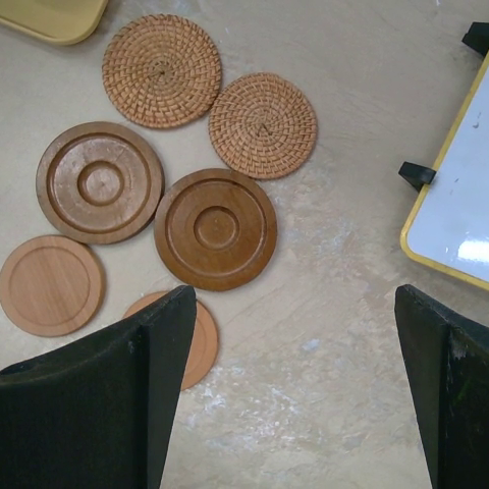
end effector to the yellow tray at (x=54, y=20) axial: 30.9 cm
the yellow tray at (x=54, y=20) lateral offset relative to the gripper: left 22.2 cm
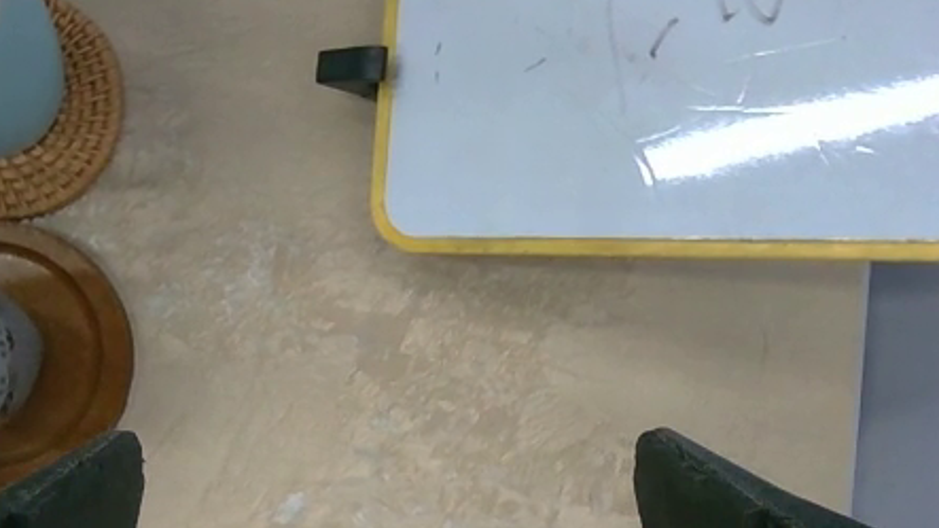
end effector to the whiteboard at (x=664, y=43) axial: 17.3 cm
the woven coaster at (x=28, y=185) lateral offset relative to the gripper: left 14.6 cm
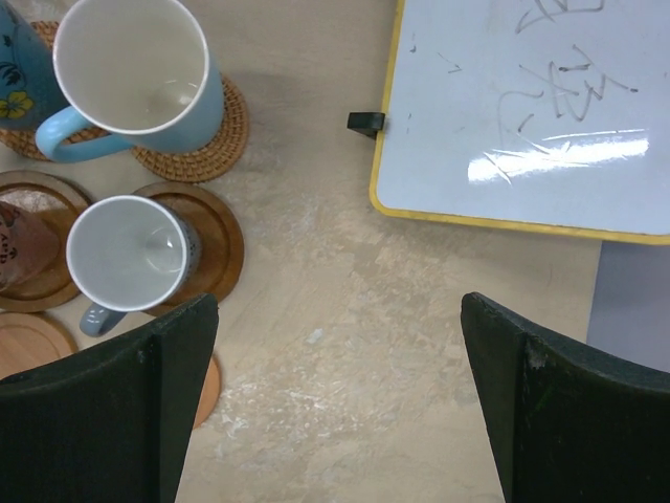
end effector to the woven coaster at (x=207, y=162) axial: 18.6 cm
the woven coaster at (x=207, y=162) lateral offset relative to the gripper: left 10.7 cm
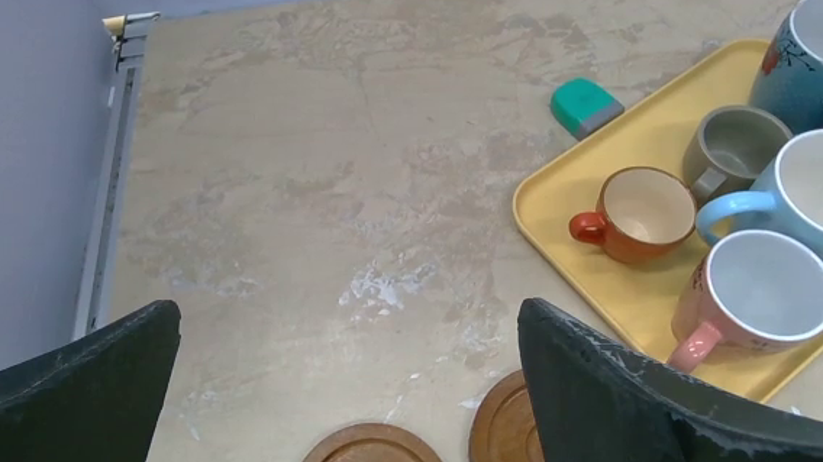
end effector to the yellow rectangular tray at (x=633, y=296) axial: 15.2 cm
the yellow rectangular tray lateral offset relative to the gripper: right 19.7 cm
